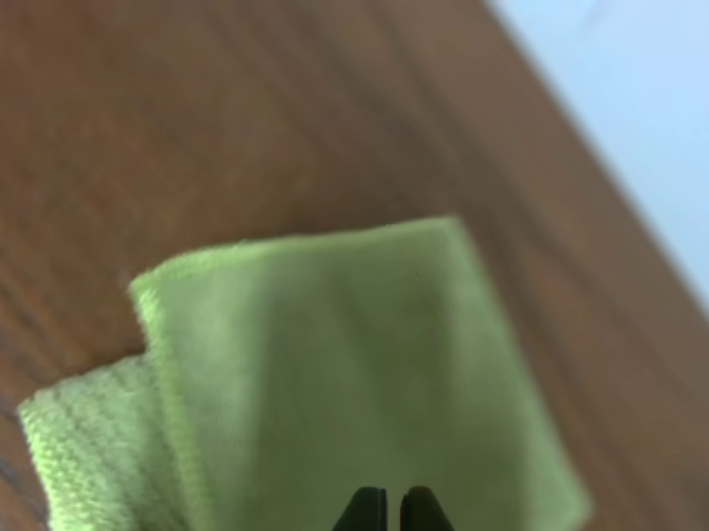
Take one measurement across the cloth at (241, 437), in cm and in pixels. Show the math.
Actual span ≈ 17.8 cm
Edge pixels: (35, 464), (540, 399)
Apparent span = √((540 − 35)² + (464 − 399)²) = 509 px
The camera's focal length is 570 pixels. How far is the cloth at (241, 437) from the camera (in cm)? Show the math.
Distance from the camera = focal length × actual span / apparent span = 570 × 17.8 / 509 = 19.9 cm
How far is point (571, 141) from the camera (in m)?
0.31
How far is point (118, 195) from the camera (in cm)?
17.6
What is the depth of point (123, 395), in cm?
15.2
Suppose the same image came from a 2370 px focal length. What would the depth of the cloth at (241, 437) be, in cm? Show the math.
Distance from the camera = focal length × actual span / apparent span = 2370 × 17.8 / 509 = 82.9 cm
